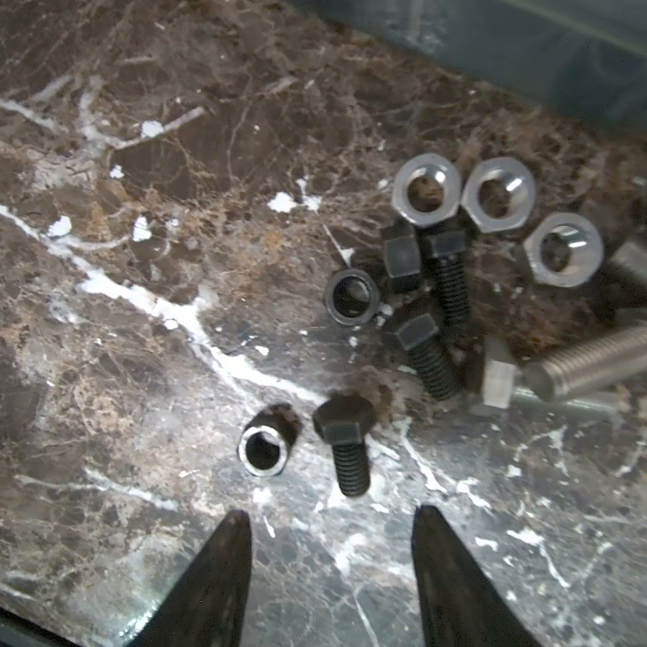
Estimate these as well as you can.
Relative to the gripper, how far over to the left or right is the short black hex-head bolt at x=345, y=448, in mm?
6 right
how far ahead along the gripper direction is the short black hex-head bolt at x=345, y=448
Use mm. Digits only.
40
